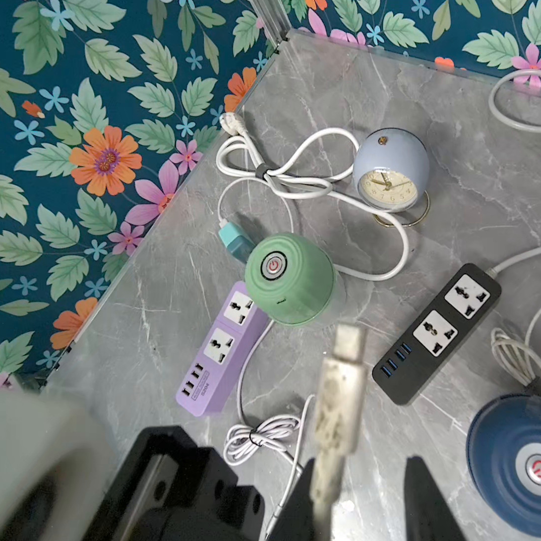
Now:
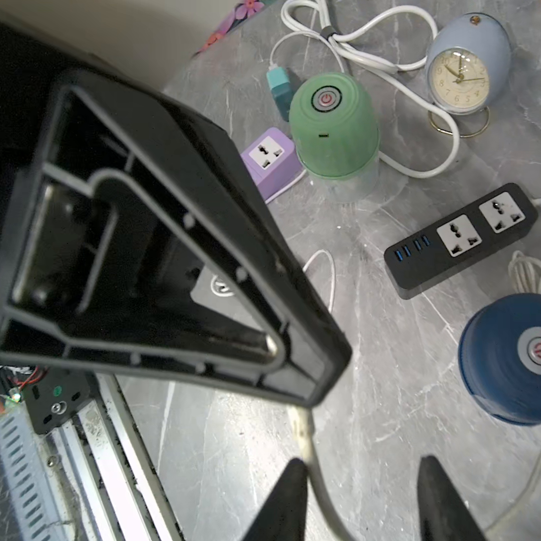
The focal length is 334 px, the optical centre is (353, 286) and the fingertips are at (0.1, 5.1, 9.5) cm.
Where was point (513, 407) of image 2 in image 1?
[528, 530]
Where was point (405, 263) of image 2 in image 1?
[394, 377]
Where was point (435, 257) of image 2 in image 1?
[420, 362]
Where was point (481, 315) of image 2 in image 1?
[477, 426]
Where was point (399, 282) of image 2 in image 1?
[395, 400]
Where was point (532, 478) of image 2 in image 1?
out of view
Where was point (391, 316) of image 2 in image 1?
[398, 427]
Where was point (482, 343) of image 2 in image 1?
[484, 463]
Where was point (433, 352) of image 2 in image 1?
[449, 453]
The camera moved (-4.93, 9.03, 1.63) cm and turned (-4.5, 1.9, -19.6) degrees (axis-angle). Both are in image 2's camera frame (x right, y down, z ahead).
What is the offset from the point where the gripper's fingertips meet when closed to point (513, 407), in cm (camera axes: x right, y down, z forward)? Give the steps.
In image 1: (528, 530)
Lens distortion: small
Corrected for the turn = (528, 530) rotated by (4.5, -1.9, 19.6) degrees = (424, 528)
Parallax in y = 528 − 407 = 121 px
Pixels from centre = 528 − 286 = 242 px
Depth = (focal length × move down − pixels from centre × move ahead) ÷ parallax = (334 × 9.03 − 242 × 1.63) ÷ 121 = (3016.02 − 394.46) ÷ 121 = 2621.56 ÷ 121 = 21.7 cm
Right of the camera ≈ 10.4 cm
Down from the camera ≈ 7.4 cm
Offset = (right, down, depth) − fingertips = (10.4, 7.4, 21.7) − (0.1, 5.1, 9.5) = (10.3, 2.3, 12.2) cm
Between the fingers? no
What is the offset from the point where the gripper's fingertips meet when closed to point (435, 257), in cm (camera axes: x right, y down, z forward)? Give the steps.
In image 1: (420, 362)
Lens distortion: small, but non-square pixels can throw off triangulation
Estimated depth ≈ 33.7 cm
Right of the camera ≈ 8.2 cm
Down from the camera ≈ -2.7 cm
Offset = (right, down, depth) − fingertips = (8.2, -2.7, 33.7) − (0.1, 5.1, 9.5) = (8.1, -7.8, 24.2) cm
Between the fingers? no
